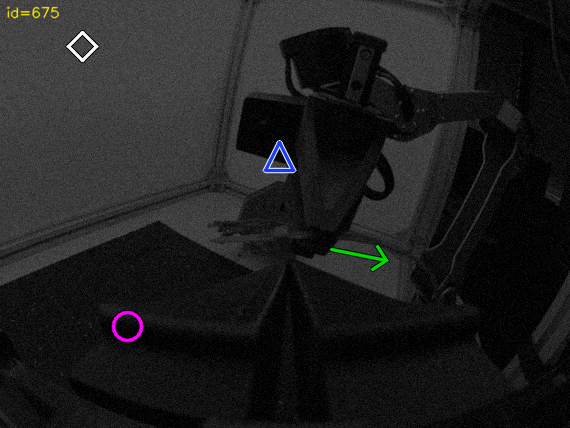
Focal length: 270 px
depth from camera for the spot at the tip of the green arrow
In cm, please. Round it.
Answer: 71 cm
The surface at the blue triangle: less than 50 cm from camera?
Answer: yes
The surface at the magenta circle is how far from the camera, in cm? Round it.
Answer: 4 cm
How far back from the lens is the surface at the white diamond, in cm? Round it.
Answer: 37 cm
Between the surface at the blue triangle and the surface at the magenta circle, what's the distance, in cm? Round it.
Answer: 17 cm
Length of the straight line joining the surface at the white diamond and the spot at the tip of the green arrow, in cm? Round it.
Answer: 93 cm
